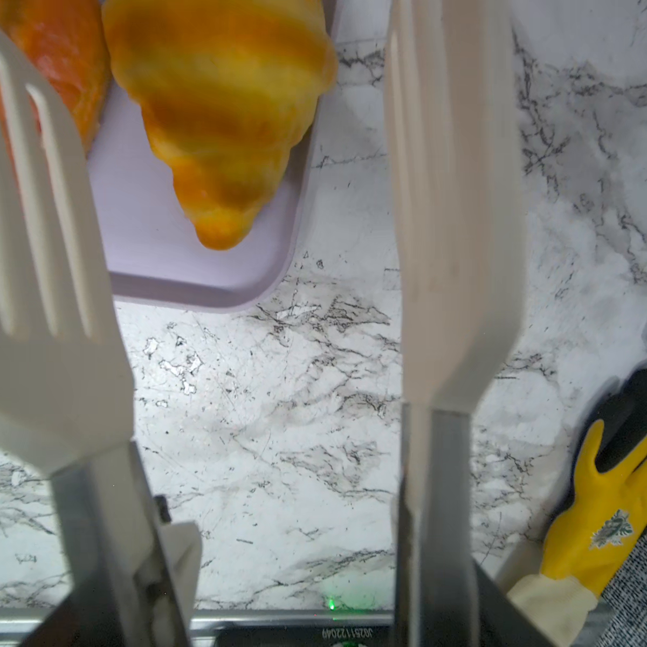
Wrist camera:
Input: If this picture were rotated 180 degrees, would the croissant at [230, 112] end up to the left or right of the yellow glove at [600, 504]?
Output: Right.
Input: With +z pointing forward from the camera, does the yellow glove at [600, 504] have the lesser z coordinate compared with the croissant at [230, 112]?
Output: No.
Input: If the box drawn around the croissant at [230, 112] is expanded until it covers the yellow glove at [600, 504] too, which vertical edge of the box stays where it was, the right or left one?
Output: Left.
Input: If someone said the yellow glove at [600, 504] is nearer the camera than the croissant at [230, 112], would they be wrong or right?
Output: Wrong.
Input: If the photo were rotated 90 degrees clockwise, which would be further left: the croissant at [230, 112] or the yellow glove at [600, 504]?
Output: The yellow glove.
